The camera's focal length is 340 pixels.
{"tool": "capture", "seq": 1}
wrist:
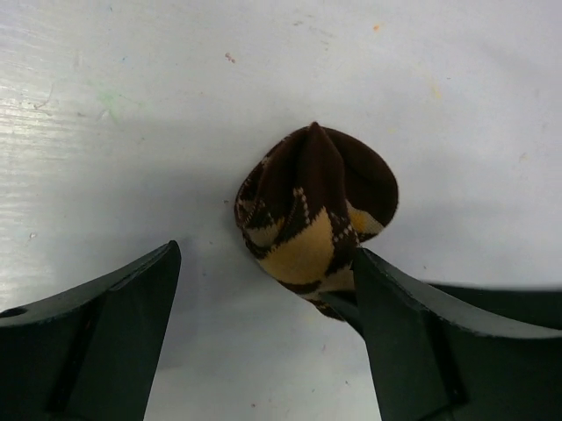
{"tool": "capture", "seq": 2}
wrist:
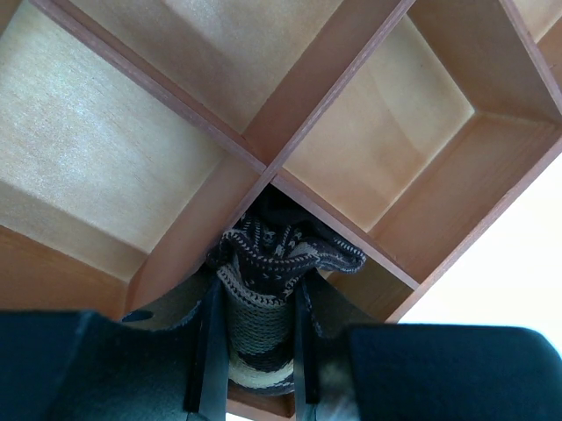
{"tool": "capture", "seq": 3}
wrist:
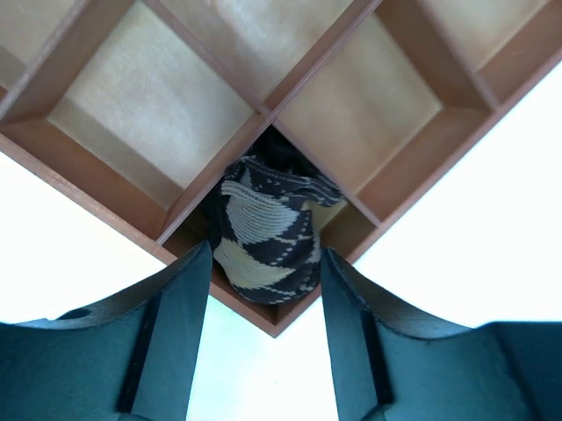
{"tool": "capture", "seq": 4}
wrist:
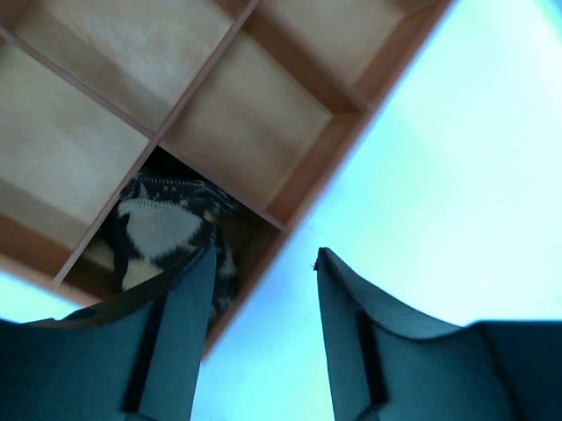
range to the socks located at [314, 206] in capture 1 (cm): 15.3
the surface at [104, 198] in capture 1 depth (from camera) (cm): 15.8
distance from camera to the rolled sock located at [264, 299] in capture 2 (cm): 8.8
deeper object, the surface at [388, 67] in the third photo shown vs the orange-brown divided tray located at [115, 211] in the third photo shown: surface at [388, 67] in the third photo shown
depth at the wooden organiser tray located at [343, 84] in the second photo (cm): 10.0
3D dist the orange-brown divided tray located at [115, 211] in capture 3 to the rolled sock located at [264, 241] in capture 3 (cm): 7.2
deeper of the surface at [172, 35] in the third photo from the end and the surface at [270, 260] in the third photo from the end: surface at [172, 35] in the third photo from the end
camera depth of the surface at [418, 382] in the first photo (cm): 8.1
